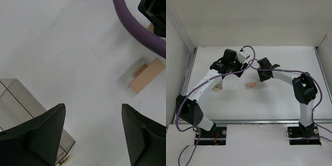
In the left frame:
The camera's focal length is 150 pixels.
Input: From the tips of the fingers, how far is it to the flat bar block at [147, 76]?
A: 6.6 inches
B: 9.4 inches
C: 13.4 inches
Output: A: 6.6 inches
